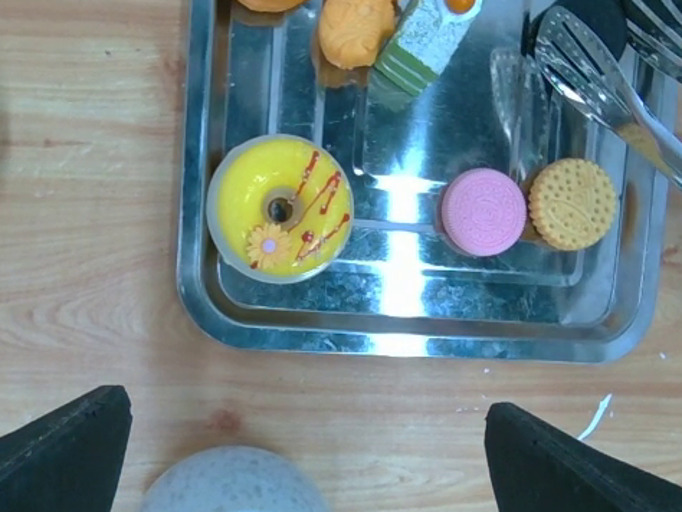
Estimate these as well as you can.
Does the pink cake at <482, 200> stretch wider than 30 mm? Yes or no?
yes

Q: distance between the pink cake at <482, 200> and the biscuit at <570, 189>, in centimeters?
Somewhere around 4.8 cm.

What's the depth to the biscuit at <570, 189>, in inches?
Around 12.8 in.

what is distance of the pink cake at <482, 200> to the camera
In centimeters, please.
Looks like 32.1 cm.

